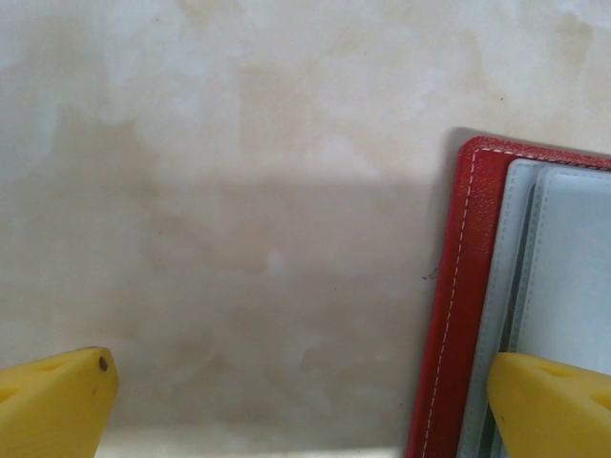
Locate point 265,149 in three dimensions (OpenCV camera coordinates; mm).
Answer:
(-9, -21, 97)

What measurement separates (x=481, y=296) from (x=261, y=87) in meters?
0.079

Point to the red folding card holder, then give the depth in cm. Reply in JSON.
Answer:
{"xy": [456, 286], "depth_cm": 9.8}

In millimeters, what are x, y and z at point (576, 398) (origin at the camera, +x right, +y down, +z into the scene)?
(50, 30, 68)

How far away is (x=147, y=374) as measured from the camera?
10.0cm

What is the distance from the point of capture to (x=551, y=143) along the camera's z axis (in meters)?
0.100

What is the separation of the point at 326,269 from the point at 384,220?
0.020 metres

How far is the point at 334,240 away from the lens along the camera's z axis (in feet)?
0.328

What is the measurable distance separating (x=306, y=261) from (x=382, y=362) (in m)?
0.035

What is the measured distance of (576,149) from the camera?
101mm

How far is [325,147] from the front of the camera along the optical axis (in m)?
0.098

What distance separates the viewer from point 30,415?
0.216ft

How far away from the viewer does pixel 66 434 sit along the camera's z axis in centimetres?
7.6

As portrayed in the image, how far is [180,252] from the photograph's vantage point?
0.098 m

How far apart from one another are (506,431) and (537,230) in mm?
49
